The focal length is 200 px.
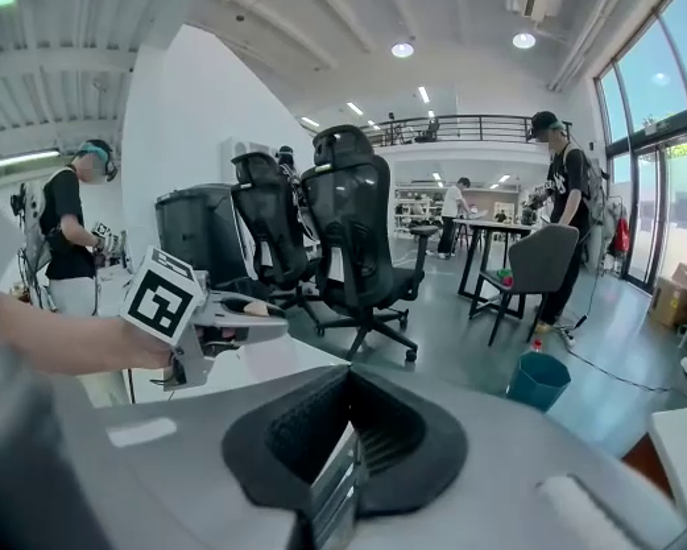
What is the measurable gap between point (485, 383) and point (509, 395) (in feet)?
0.75

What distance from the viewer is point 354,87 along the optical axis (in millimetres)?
4205

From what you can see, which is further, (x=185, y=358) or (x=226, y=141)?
(x=226, y=141)

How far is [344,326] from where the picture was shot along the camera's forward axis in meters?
1.27

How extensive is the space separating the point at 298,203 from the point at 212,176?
1.94 meters

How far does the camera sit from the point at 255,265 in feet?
4.30

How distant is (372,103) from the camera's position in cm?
459.8

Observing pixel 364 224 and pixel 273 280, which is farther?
pixel 273 280

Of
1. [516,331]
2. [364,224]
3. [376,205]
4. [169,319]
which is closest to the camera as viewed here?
[169,319]

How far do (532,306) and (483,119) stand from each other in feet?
16.65

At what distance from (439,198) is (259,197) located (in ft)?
17.07

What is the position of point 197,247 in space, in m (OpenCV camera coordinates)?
(-0.995, -0.181, 1.178)

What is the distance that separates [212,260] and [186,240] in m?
0.23

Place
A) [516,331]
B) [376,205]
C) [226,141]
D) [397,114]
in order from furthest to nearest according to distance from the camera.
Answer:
1. [397,114]
2. [226,141]
3. [516,331]
4. [376,205]

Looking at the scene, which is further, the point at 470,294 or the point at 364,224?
the point at 470,294

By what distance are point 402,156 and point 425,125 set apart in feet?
3.65

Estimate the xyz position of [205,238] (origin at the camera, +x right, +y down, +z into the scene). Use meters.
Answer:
(-0.934, -0.242, 1.181)

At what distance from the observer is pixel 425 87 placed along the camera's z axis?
12.491ft

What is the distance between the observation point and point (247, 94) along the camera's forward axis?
2.19m

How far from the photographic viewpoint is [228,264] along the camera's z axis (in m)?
1.36

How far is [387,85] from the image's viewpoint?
156.61 inches

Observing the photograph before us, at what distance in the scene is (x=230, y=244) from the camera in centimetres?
134.0

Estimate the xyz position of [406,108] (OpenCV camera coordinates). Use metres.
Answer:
(1.750, -4.660, 4.412)
